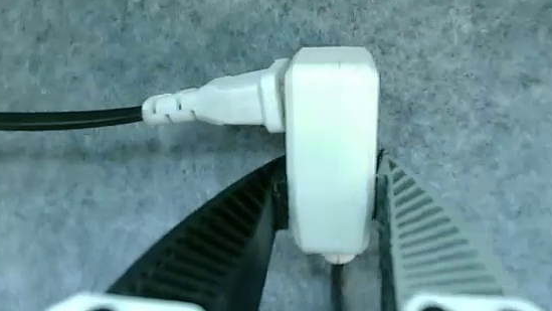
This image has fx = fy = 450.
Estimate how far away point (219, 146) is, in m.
0.148
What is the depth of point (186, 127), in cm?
15.0
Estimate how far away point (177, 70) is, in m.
0.149
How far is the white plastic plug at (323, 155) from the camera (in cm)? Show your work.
Actual size ≈ 2.2 cm
Edges: (287, 155), (376, 155)
Size in pixels = 376 - 287 = 89 px
Distance from the camera = focal length · actual size / size in pixels = 450 · 2.2 / 89 = 11.1 cm
